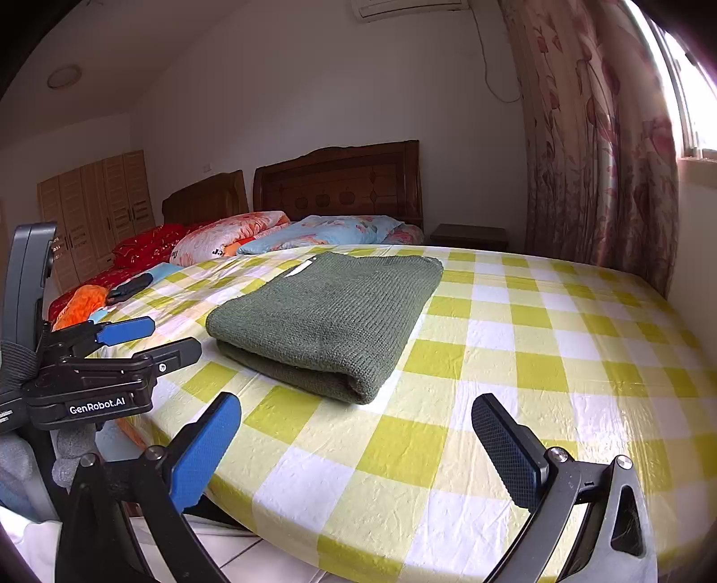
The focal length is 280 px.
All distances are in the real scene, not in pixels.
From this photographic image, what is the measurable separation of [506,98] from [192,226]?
3006 mm

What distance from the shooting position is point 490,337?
283 mm

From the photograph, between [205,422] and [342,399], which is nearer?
[205,422]

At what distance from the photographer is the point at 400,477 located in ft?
0.529

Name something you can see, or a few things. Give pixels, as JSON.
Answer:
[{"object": "wardrobe", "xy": [94, 211]}]

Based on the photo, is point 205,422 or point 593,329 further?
point 593,329

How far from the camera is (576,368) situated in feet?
0.695

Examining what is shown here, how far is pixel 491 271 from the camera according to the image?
0.446m

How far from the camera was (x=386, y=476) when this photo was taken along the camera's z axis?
0.536 feet

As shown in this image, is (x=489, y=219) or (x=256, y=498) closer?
(x=256, y=498)

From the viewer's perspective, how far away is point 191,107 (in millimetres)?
2155

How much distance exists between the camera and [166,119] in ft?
7.769

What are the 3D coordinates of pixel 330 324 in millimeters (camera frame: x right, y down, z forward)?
(-22, 10, 226)

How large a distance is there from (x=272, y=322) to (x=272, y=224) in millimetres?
1466

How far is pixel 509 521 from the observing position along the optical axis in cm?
11.3

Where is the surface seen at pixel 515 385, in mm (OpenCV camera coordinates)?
(145, 67, 215)

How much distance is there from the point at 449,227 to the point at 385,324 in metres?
1.692

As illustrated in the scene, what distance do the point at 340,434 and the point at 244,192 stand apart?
276.0cm
